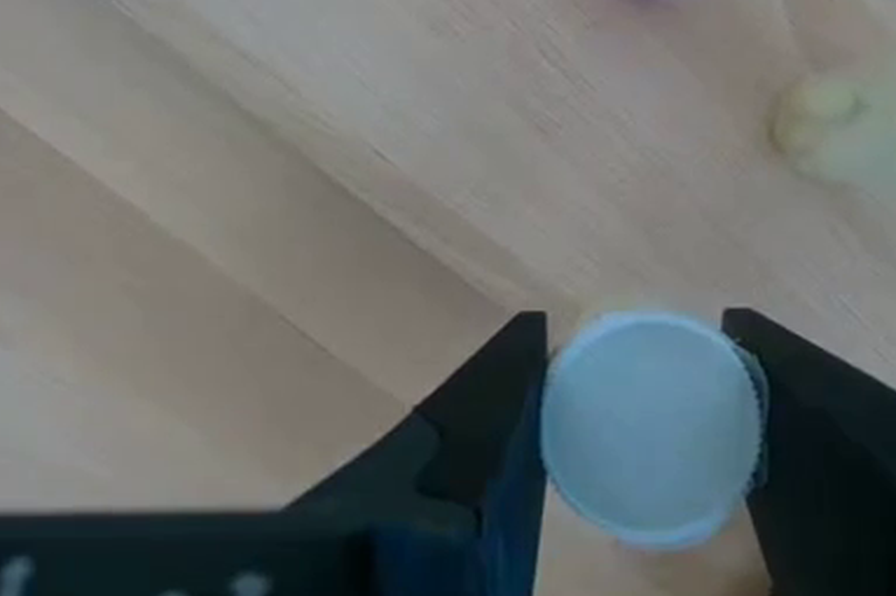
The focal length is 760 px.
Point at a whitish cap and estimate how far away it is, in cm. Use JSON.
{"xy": [649, 426], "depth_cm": 8.9}
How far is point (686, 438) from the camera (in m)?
0.089
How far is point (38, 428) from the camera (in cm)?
19.3
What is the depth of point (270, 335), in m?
0.201
